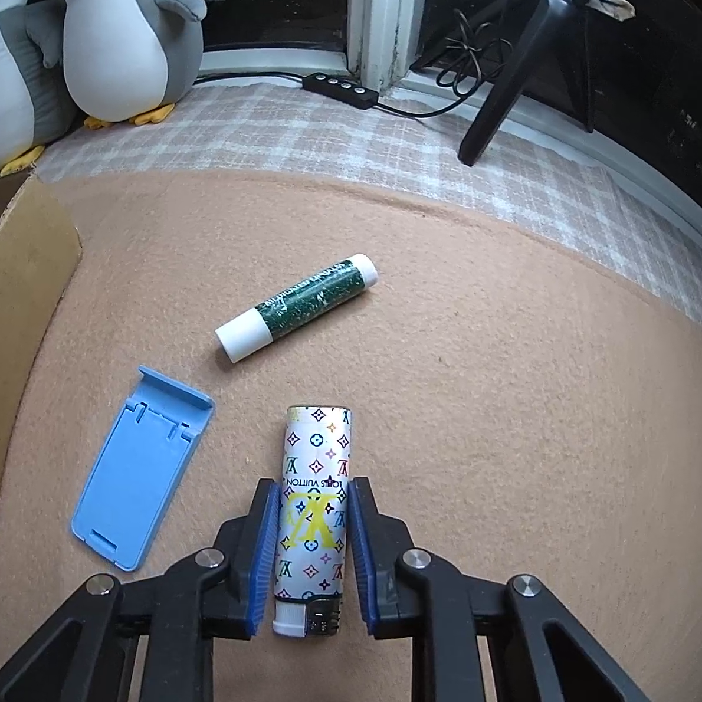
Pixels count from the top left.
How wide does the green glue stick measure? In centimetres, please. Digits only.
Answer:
1.6
